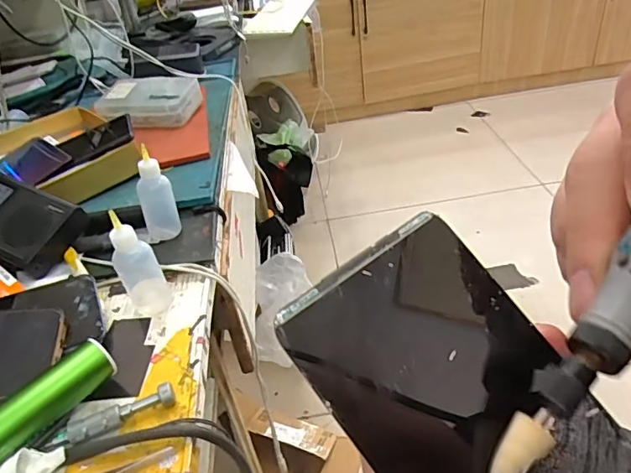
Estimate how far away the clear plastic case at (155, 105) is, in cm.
80.2
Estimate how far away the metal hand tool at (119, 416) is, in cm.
36.4
